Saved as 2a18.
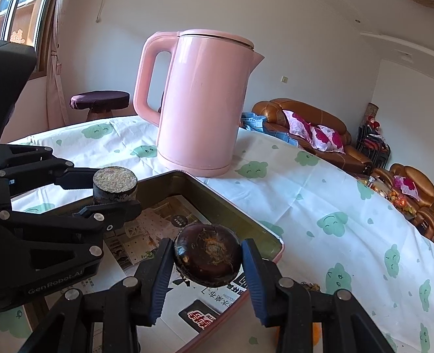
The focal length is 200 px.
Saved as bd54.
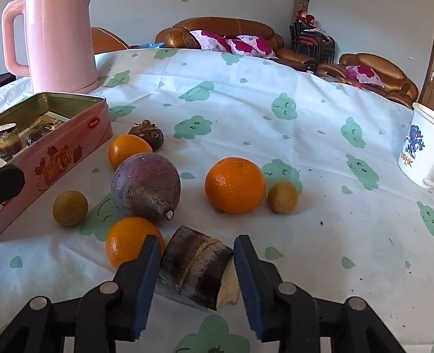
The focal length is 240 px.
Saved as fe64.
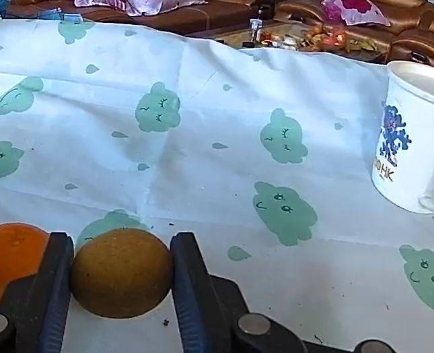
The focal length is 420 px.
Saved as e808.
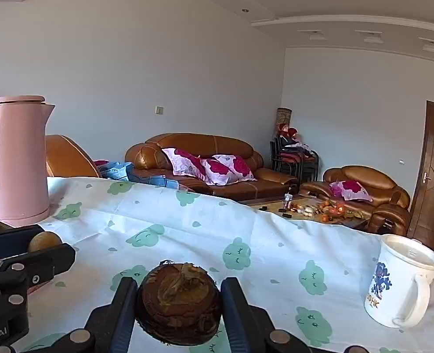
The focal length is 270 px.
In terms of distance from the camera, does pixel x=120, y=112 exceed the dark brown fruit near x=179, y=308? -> yes
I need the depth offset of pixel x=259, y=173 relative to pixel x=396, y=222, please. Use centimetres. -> In this image, pixel x=259, y=173 is behind pixel x=396, y=222 by roughly 95.6 cm.
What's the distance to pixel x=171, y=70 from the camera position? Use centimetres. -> Pixel x=171, y=70 has a depth from the camera of 303.8 cm.
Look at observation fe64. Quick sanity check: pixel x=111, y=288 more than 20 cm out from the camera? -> no
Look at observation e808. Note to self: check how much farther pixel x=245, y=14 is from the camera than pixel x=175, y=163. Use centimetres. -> The extra depth of pixel x=245, y=14 over pixel x=175, y=163 is 101.0 cm.
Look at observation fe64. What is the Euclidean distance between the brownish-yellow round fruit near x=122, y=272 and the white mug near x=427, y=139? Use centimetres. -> Taking depth into account, the brownish-yellow round fruit near x=122, y=272 and the white mug near x=427, y=139 are 25.2 cm apart.
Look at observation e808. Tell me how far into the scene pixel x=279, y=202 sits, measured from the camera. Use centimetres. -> Measured from the camera, pixel x=279, y=202 is 220.4 cm away.
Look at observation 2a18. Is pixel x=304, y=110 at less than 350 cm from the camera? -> yes
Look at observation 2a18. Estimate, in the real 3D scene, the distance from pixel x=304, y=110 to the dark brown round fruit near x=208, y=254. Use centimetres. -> The straight-line distance between pixel x=304, y=110 and the dark brown round fruit near x=208, y=254 is 297.3 cm.
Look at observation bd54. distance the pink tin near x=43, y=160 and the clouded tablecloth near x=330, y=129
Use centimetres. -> A straight line from the pink tin near x=43, y=160 to the clouded tablecloth near x=330, y=129 would be 37.9 cm long.
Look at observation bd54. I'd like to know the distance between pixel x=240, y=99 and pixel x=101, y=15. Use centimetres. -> Pixel x=101, y=15 lies at a distance from pixel x=240, y=99 of about 241.7 cm.
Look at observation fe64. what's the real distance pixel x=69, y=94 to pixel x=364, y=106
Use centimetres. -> Pixel x=69, y=94 and pixel x=364, y=106 are 29.4 cm apart.
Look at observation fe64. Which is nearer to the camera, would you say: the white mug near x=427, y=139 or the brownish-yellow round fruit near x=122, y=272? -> Measured from the camera, the closer of the white mug near x=427, y=139 and the brownish-yellow round fruit near x=122, y=272 is the brownish-yellow round fruit.
